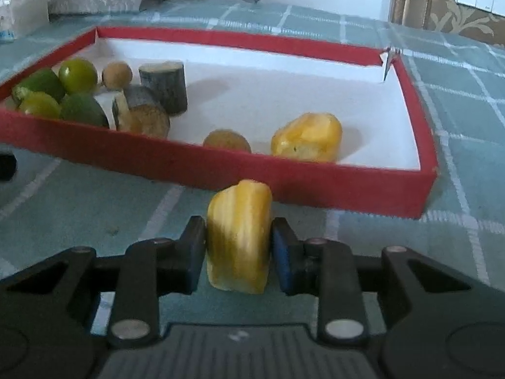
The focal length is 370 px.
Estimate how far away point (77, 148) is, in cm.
21.7
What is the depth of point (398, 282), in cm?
7.0
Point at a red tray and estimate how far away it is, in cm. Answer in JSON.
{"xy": [352, 184], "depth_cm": 18.4}
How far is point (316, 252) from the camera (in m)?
0.10
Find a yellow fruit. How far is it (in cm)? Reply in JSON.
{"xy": [238, 211], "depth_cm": 13.3}
